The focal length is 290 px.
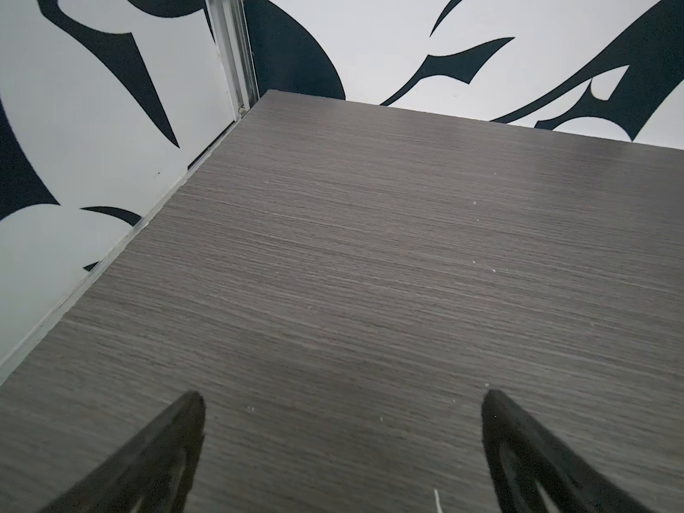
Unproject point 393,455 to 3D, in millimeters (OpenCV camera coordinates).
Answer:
(26, 93, 147)

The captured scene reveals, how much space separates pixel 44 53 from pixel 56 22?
0.97 inches

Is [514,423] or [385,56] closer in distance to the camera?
[514,423]

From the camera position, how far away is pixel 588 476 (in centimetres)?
6.3

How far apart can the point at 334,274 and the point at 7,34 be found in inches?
10.43

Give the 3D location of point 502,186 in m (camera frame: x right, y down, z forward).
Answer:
(0.164, -0.067, 0.299)

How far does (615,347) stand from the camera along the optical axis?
191mm

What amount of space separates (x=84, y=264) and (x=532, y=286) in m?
0.381

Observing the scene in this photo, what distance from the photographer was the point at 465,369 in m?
0.176

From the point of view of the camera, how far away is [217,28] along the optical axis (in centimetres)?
35.1

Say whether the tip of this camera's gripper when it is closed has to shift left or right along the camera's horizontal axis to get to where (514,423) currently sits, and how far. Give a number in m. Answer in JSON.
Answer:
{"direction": "right", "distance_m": 0.051}

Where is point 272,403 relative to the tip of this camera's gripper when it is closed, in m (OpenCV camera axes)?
(-0.034, 0.027, 0.064)

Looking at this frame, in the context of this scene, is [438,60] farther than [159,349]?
Yes

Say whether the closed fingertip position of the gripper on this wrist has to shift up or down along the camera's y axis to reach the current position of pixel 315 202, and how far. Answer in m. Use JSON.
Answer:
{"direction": "up", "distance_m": 0.097}

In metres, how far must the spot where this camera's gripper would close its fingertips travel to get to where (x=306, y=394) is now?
0.074

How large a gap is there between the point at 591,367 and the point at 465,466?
0.103m

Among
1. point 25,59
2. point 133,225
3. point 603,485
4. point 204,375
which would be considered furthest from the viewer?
point 133,225

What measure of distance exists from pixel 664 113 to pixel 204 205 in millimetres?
546

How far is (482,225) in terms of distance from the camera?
0.848ft

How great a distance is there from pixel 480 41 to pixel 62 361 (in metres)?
0.487

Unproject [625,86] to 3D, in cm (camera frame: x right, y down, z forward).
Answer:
(33.9, -19.1, 35.2)

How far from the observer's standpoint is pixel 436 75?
0.378 meters

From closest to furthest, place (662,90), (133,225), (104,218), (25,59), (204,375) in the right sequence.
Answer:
(204,375)
(25,59)
(104,218)
(133,225)
(662,90)

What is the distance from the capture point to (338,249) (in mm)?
234

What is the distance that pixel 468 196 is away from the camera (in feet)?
0.939

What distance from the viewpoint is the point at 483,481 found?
14.3cm

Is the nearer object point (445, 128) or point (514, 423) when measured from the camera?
point (514, 423)
